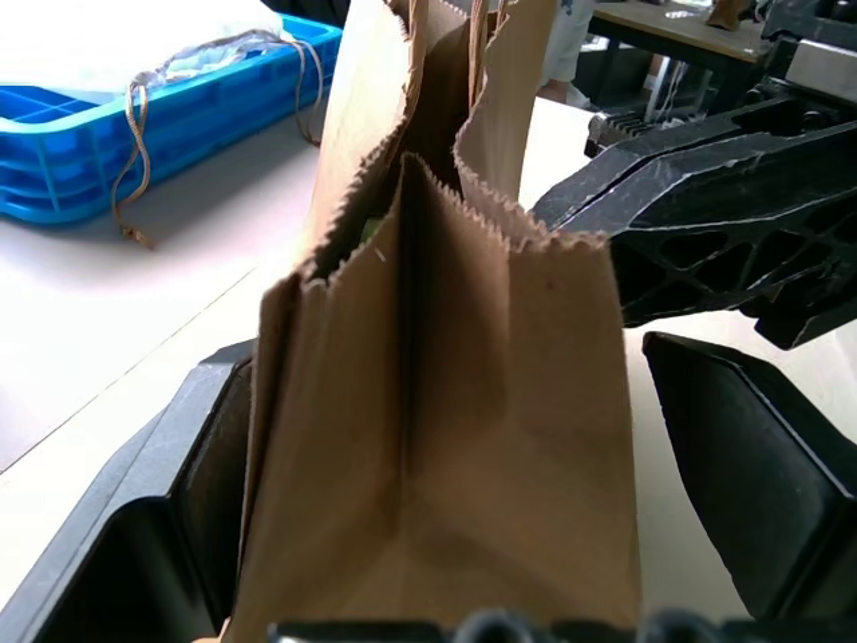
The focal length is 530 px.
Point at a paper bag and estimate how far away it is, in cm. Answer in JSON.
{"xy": [442, 465], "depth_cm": 7.8}
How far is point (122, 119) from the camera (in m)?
0.294
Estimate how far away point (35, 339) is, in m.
0.230
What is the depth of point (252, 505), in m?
0.057
